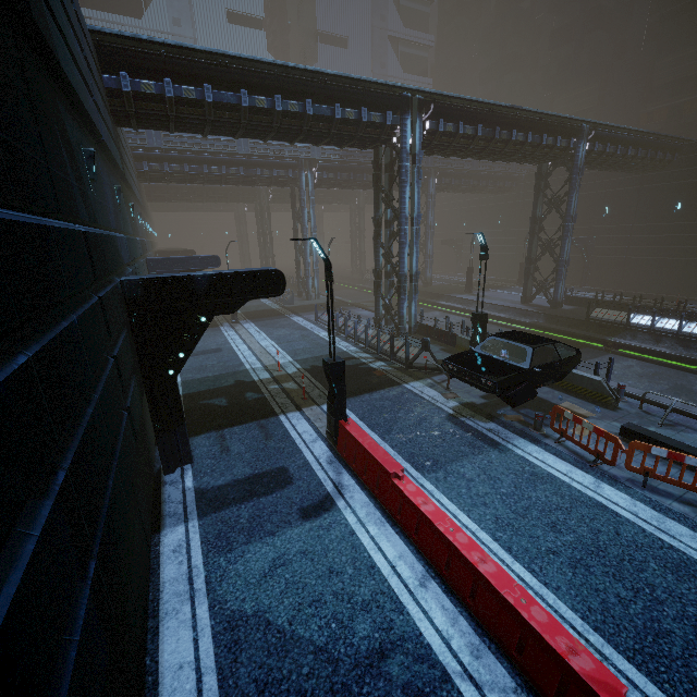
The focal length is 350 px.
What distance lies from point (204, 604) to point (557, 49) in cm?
6691

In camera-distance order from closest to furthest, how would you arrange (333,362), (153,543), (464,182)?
(153,543) → (333,362) → (464,182)

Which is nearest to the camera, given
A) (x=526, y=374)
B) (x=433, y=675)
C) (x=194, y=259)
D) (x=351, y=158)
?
(x=433, y=675)

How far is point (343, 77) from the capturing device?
14797 millimetres

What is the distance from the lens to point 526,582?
5.89 meters

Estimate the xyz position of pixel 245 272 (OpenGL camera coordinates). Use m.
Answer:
(-2.51, 1.84, -8.49)

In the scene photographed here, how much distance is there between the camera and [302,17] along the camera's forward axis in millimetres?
53781

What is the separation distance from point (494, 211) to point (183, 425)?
153ft

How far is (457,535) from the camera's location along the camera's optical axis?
587cm

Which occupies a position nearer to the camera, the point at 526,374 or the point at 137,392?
the point at 137,392

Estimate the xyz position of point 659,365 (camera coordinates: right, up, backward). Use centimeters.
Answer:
(1588, -86, -1780)

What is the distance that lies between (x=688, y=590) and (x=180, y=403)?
417 inches

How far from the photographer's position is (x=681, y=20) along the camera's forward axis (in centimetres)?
3634

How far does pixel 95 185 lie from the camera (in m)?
8.04

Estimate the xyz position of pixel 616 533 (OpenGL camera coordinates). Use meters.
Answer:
(5.22, -3.59, -6.78)

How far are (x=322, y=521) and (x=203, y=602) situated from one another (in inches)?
98.2

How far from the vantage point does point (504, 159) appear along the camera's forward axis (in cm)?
2273

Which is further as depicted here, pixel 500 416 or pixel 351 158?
pixel 351 158

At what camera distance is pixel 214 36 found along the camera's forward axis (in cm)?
4469

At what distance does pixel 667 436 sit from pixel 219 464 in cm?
1247

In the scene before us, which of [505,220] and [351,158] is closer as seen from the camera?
[351,158]

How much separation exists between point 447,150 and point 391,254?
6519 mm

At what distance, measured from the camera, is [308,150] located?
29.0 meters
